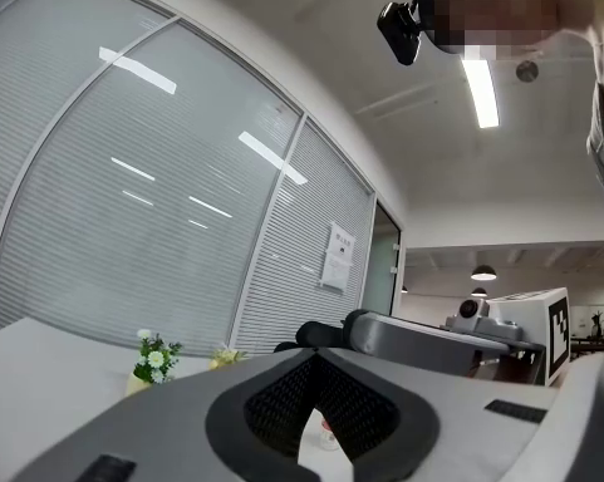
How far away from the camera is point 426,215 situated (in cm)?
241.1

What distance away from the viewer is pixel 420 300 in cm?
441.4

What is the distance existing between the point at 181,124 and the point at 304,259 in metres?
1.02

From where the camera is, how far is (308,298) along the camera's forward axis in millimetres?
1232

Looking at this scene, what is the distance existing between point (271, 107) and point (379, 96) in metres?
1.61

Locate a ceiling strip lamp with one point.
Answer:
(480,92)

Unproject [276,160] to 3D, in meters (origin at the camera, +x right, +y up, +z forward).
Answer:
(-0.160, 0.507, 1.138)

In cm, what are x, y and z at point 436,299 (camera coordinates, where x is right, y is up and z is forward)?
(353.7, -152.0, 415.5)

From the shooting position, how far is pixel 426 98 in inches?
66.21

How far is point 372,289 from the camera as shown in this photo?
239.3cm

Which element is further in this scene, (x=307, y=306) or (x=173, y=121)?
(x=307, y=306)

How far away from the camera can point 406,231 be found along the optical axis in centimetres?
252.4

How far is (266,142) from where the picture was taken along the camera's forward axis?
1.09 m

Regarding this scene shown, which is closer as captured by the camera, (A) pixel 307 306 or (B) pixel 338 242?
(A) pixel 307 306

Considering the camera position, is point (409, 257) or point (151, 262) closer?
point (151, 262)

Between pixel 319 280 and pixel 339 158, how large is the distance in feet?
3.55

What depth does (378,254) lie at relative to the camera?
2.54m

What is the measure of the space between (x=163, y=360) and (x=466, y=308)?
570 millimetres
